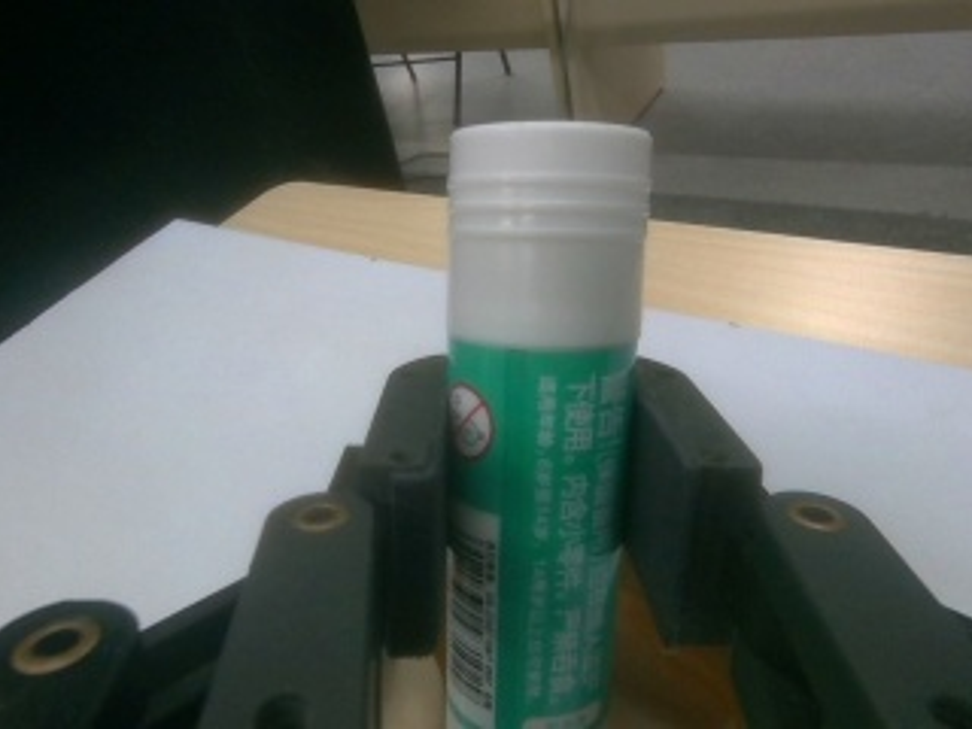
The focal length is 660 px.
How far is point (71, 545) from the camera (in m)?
0.265
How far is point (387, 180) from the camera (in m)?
1.276
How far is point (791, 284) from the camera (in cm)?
30.8
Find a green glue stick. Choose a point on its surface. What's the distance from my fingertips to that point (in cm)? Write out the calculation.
Where the fingertips would meet: pixel (525, 403), depth ≈ 11.2 cm
Green glue stick: pixel (548, 186), depth ≈ 7.3 cm
Ahead = object depth - fingertip depth = 7.3 - 11.2 = -3.9 cm
Right of the fingertips ≈ 0.0 cm
Down from the fingertips ≈ -2.6 cm
Straight-line distance = √(ahead² + right² + down²) = √((-3.9)² + 0.0² + (-2.6)²) = 4.7 cm
